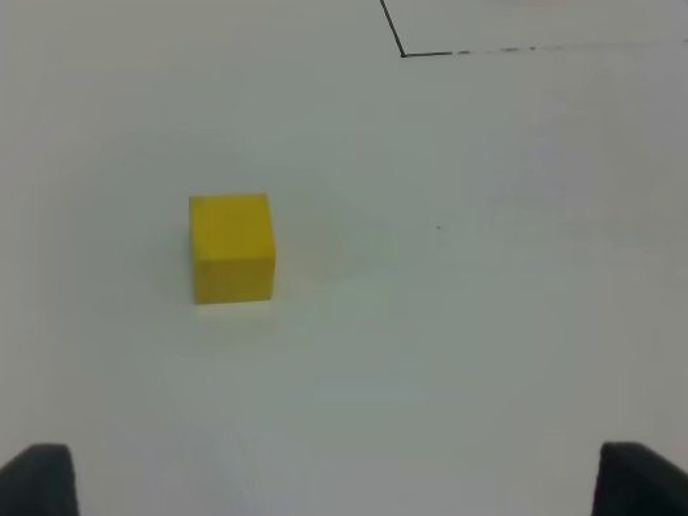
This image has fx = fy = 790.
1. How far is the white tabletop near 485,350 to the yellow cube near 233,246?
Roughly 0.135 m.
2. Tell me: the yellow cube near 233,246 or the surface at 3,59, which is nearer the camera?
The yellow cube near 233,246.
3. Find the distance between the surface at 364,372 and the camera.
Roughly 0.384 m.
4. What distance is the white tabletop near 485,350 from the camera at?
Roughly 0.399 m.
5. Measure how far the surface at 438,42 and the surface at 202,214 are from each other.
Roughly 0.227 m.
6. Seen from the camera, which is farther off, the surface at 321,472 or the surface at 438,42?
The surface at 438,42.
